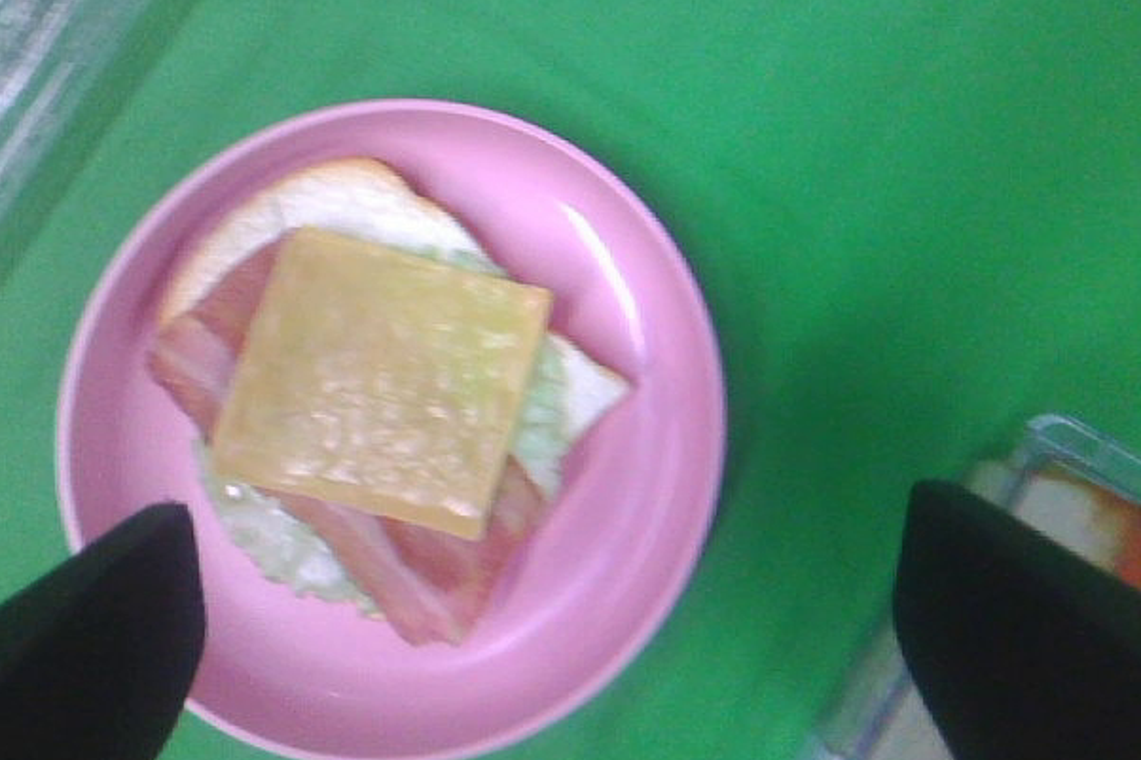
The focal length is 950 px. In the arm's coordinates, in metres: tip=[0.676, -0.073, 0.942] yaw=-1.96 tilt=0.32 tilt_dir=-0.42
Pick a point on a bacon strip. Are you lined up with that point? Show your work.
Bacon strip: pixel (431, 580)
Going straight down, the gripper lands at: (521, 390)
Offset right in the picture ≈ -0.027 m
Offset up in the picture ≈ -0.058 m
Picture right, in the arm's axes = (cos(yaw), sin(yaw)) = (cos(-1.96), sin(-1.96)) = (-0.379, -0.925)
Picture up, in the arm's axes = (-sin(yaw), cos(yaw)) = (0.925, -0.379)
Move = offset right * picture right + offset up * picture up = -0.027 * (-0.379, -0.925) + (-0.058) * (0.925, -0.379) = (-0.043, 0.047) m
Target = tip + move = (0.676, -0.073) + (-0.043, 0.047) = (0.633, -0.026) m
Length of the move = sqrt((-0.043)^2 + 0.047^2) = 0.064 m
Lined up (within 0.02 m)? 0.064 >= 0.02, so no
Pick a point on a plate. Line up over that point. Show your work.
Plate: pixel (307, 681)
Going straight down, the gripper lands at: (521, 390)
Offset right in the picture ≈ -0.068 m
Offset up in the picture ≈ -0.095 m
Picture right, in the arm's axes = (cos(yaw), sin(yaw)) = (cos(-1.96), sin(-1.96)) = (-0.379, -0.925)
Picture up, in the arm's axes = (-sin(yaw), cos(yaw)) = (0.925, -0.379)
Move = offset right * picture right + offset up * picture up = -0.068 * (-0.379, -0.925) + (-0.095) * (0.925, -0.379) = (-0.062, 0.099) m
Target = tip + move = (0.676, -0.073) + (-0.062, 0.099) = (0.614, 0.026) m
Length of the move = sqrt((-0.062)^2 + 0.099^2) = 0.117 m
Lined up to begin with (within 0.02 m)? 0.117 >= 0.02, so no
